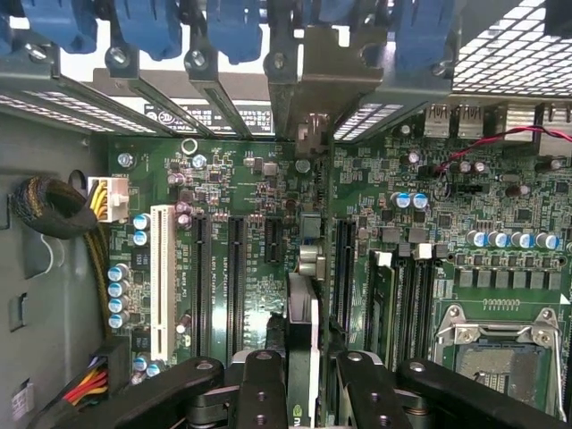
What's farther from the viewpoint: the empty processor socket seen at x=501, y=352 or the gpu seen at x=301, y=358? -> the empty processor socket
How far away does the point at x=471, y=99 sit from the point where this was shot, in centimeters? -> 16.7 cm
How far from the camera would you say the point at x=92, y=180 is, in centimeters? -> 17.5 cm
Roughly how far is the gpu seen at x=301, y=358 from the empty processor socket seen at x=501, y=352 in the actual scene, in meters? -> 0.149 m
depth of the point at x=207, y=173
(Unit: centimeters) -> 19.9 cm
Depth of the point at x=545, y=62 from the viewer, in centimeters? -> 11.8 cm
